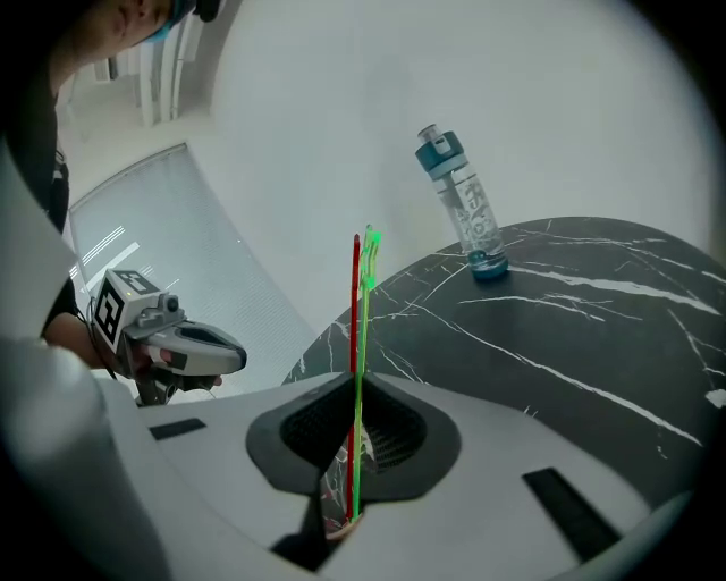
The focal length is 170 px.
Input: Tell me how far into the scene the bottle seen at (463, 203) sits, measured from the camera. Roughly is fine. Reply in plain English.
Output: I'd say 221 millimeters.
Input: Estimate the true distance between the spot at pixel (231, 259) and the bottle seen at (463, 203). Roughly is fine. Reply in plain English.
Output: approx 1272 millimeters
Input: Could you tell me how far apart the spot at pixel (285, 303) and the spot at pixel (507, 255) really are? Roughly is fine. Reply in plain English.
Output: It comes to 1249 millimeters.
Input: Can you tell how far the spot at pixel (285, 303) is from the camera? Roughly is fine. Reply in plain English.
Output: Its depth is about 1178 millimeters.
